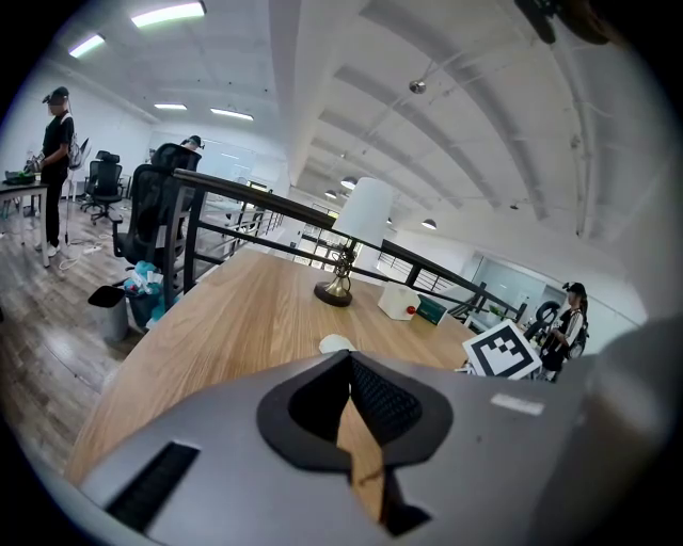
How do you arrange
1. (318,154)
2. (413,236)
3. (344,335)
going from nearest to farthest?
1. (344,335)
2. (318,154)
3. (413,236)

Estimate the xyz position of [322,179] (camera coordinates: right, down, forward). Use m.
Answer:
(-0.781, -3.517, 5.602)

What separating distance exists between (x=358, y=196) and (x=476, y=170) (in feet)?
16.113

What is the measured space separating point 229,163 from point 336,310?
5.739 m

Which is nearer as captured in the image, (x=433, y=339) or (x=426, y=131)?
(x=433, y=339)

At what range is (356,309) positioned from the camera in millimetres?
519

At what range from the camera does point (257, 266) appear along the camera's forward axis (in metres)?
0.535

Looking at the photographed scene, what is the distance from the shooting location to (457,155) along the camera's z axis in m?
2.898

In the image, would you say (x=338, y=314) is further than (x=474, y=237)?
No

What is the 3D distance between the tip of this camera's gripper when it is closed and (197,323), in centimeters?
27.8

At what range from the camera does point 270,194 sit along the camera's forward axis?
2.326ft

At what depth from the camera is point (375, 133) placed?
3346 millimetres

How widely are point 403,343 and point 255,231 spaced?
3.542 metres

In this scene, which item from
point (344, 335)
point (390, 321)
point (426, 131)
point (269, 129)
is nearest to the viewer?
point (344, 335)

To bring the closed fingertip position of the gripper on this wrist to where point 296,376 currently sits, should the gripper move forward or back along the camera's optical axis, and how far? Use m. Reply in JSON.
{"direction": "back", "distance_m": 0.037}

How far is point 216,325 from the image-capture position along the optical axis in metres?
0.231

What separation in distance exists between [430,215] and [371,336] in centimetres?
669.7

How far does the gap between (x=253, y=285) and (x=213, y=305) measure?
14.3cm

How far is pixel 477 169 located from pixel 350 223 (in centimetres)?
493.0

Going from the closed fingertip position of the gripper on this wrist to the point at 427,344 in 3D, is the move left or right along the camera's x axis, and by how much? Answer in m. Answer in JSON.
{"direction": "right", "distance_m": 0.258}

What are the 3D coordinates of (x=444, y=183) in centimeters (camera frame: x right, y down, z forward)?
(316.5, -277.2, 420.2)

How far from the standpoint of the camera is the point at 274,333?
0.281 metres

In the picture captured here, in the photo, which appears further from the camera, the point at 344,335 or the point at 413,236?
the point at 413,236

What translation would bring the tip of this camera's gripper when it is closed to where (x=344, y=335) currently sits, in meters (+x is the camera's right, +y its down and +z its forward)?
(-0.006, 0.095, 0.253)

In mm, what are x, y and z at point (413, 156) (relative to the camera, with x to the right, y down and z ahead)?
(1917, -3182, 3651)

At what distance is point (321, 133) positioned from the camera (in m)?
3.791

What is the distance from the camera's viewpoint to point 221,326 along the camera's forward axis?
0.234 metres
